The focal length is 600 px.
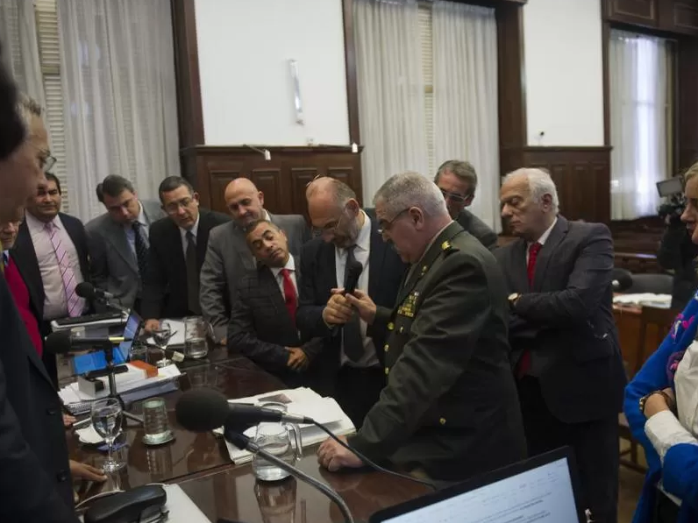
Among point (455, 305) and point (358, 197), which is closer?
point (455, 305)

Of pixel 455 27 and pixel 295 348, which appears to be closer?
pixel 295 348

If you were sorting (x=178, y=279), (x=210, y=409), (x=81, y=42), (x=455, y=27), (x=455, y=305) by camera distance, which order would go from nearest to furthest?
(x=210, y=409)
(x=455, y=305)
(x=178, y=279)
(x=81, y=42)
(x=455, y=27)

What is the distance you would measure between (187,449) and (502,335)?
3.10ft

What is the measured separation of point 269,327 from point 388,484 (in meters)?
1.40

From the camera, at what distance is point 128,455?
1.63 metres

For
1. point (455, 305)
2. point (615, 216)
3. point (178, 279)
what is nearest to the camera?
point (455, 305)

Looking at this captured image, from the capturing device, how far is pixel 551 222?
7.88ft

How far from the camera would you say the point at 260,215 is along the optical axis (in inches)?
134

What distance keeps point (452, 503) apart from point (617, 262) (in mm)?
6226

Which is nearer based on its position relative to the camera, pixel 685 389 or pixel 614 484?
pixel 685 389

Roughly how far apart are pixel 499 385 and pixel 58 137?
423 centimetres

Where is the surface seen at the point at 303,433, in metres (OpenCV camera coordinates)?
(-0.12, 0.47, 1.64)

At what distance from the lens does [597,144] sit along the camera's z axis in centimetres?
717

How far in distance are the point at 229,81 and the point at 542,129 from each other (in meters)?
3.63

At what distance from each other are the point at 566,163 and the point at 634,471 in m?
4.41

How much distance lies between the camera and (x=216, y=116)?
4.94 metres

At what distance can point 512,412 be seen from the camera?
178 centimetres

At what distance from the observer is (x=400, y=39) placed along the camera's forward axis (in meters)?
6.04

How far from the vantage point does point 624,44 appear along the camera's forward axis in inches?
300

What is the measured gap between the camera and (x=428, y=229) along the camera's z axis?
1.82 m

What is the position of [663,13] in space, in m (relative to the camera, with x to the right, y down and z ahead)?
(4.02, -3.17, 7.54)

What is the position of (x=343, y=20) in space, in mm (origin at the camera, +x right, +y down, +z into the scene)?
(-49, -2167, 5388)
